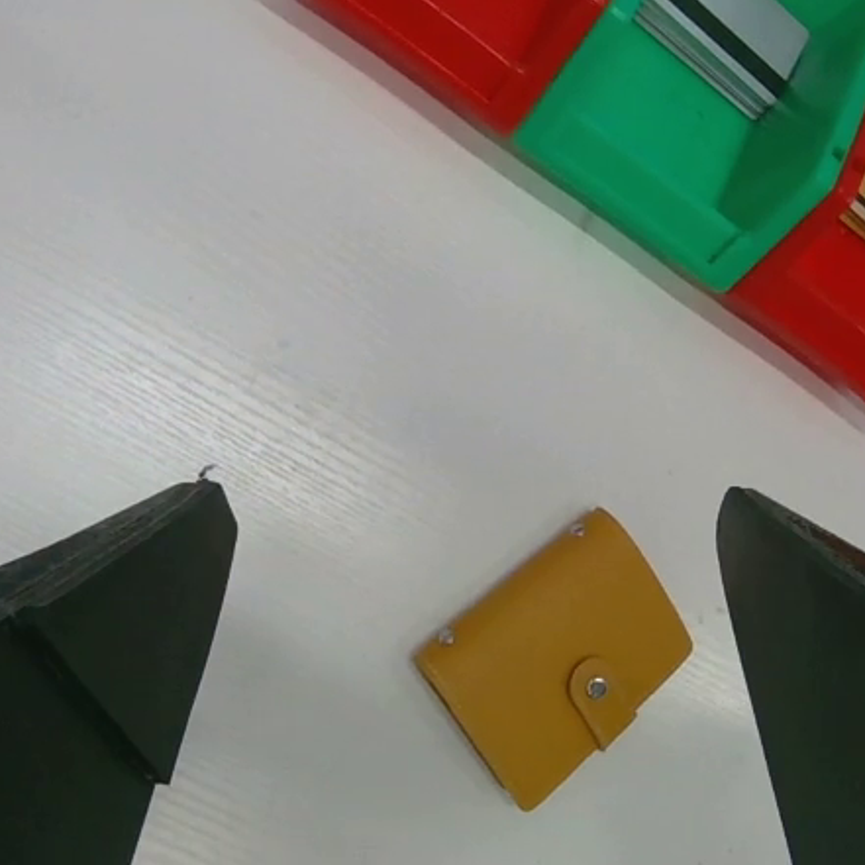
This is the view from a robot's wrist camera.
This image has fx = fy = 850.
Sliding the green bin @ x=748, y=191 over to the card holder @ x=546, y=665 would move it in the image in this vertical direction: down.
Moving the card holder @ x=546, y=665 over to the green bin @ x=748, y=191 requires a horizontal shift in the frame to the right.
